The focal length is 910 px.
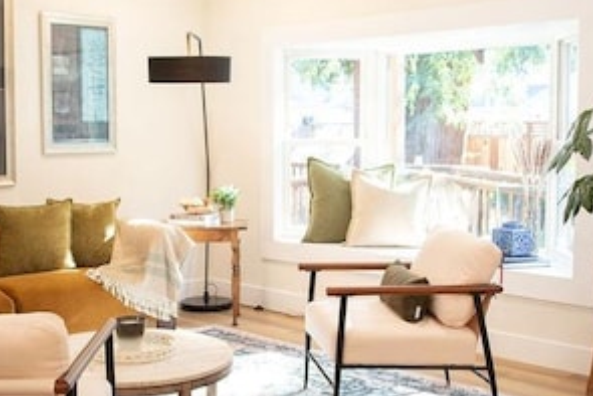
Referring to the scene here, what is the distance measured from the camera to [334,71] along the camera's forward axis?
6.60 metres

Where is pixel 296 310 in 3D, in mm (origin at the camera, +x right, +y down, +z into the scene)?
(-3, 802, 6477)

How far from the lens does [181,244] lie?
545 centimetres

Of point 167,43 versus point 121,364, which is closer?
point 121,364

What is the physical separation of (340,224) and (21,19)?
252 cm

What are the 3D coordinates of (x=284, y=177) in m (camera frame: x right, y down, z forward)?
(-0.09, -0.15, 6.69)

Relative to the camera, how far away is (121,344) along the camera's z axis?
3806 millimetres

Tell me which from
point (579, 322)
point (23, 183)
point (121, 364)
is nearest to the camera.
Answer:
point (121, 364)

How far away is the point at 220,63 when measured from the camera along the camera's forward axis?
577cm

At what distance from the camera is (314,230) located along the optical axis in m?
6.33

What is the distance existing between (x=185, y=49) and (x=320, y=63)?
41.1 inches

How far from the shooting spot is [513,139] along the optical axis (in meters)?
5.98

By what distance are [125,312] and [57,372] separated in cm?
277

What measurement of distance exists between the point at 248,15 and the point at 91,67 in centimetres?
122

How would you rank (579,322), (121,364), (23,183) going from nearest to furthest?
(121,364)
(579,322)
(23,183)

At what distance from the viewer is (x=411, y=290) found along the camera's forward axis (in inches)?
156

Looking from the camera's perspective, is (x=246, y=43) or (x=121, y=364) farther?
(x=246, y=43)

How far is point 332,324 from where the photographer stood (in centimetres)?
418

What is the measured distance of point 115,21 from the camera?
6.42m

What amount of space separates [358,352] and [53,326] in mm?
1828

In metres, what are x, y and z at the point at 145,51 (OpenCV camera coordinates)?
(-1.10, -1.07, 6.63)

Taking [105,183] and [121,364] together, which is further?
[105,183]

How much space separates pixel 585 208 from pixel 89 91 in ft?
11.4
